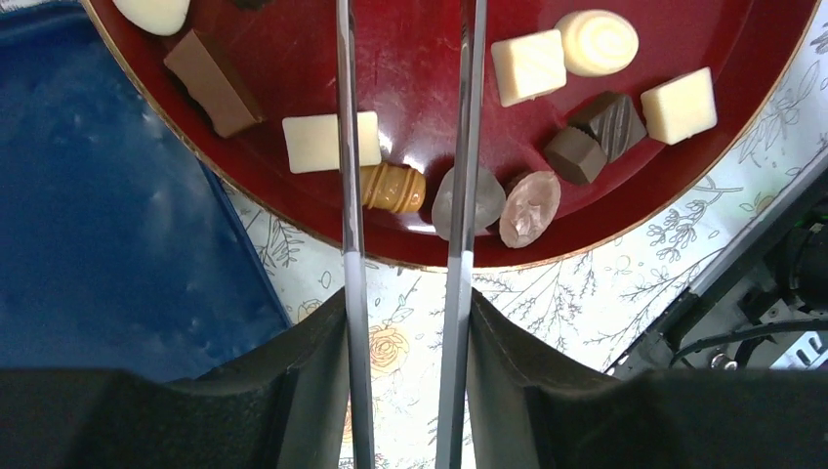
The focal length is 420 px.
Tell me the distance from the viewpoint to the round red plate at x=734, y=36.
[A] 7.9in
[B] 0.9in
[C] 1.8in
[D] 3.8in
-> A
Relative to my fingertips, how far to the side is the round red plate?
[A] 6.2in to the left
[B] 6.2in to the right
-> B
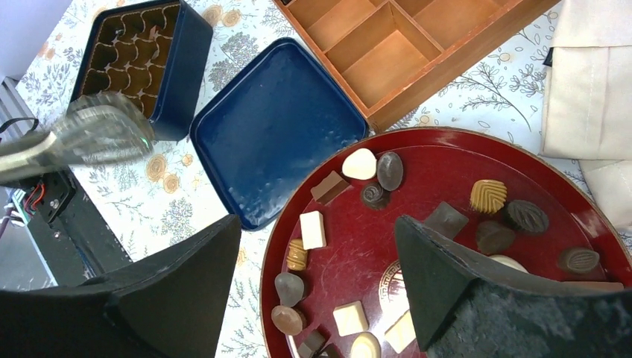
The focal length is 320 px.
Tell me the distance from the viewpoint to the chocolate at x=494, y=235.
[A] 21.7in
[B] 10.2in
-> B
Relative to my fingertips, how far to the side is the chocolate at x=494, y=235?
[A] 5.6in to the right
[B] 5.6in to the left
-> A
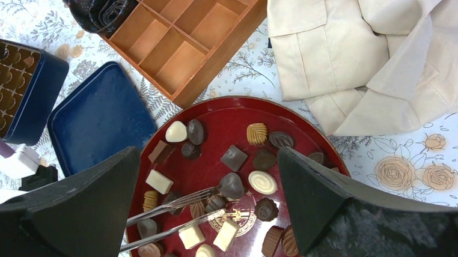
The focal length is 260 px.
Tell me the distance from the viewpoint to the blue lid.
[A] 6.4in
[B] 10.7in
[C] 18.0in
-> C
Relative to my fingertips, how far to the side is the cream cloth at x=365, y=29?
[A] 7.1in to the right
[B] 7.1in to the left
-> A
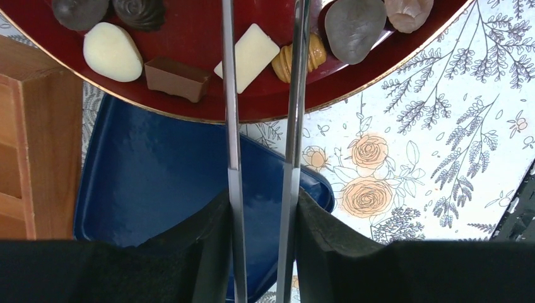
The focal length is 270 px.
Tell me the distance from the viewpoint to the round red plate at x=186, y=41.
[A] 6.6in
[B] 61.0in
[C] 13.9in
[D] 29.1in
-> A
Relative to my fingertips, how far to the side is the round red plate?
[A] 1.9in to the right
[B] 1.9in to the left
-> B
